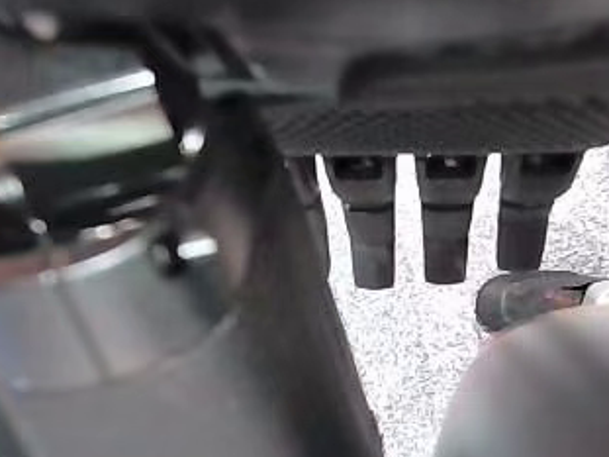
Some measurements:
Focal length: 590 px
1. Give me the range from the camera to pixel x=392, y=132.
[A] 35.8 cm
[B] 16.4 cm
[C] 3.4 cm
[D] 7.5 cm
[D] 7.5 cm
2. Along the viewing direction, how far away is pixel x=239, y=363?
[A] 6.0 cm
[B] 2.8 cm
[A] 6.0 cm
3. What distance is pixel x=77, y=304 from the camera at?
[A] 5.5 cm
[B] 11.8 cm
[A] 5.5 cm
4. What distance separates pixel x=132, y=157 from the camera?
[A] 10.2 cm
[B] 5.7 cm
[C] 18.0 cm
[B] 5.7 cm
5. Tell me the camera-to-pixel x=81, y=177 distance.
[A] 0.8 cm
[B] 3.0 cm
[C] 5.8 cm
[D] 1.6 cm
[C] 5.8 cm
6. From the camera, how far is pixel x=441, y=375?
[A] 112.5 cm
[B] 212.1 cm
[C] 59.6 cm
[C] 59.6 cm
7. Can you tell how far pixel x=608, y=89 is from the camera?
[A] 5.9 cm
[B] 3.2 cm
[A] 5.9 cm
